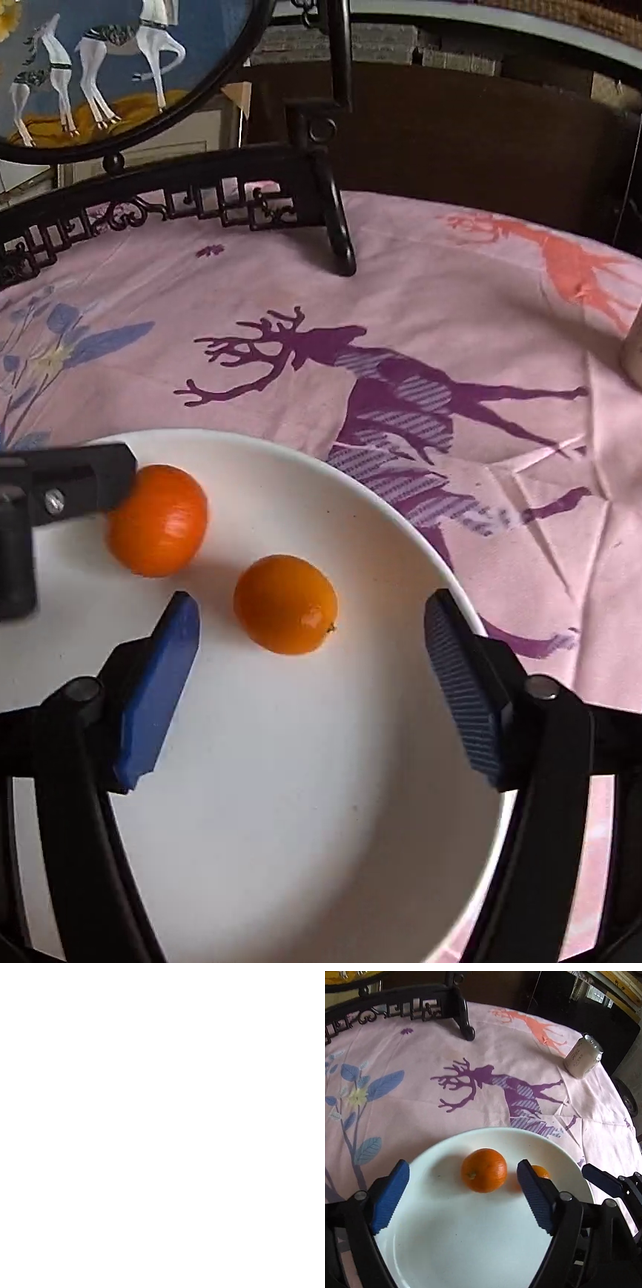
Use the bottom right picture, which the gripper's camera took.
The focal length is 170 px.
The physical width of the larger orange at (483, 1170) comes out to 46 mm.
The distance from the camera to the larger orange at (483, 1170) is 154 mm.
